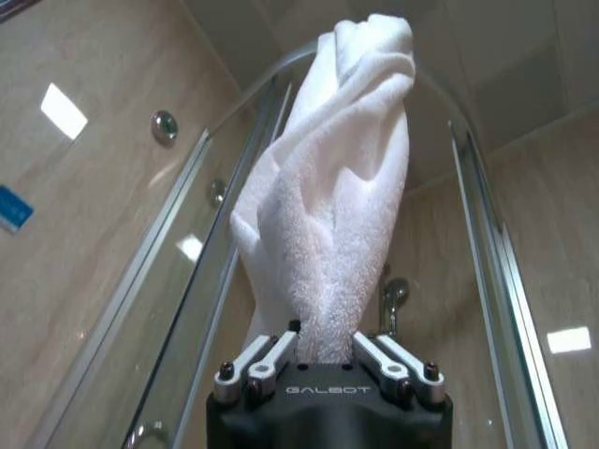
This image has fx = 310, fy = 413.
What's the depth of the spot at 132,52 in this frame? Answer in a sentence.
The depth is 1054 mm.
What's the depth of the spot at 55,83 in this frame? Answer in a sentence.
The depth is 839 mm.
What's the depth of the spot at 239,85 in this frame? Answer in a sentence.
The depth is 1448 mm.
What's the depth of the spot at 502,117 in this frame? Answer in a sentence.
The depth is 1323 mm.
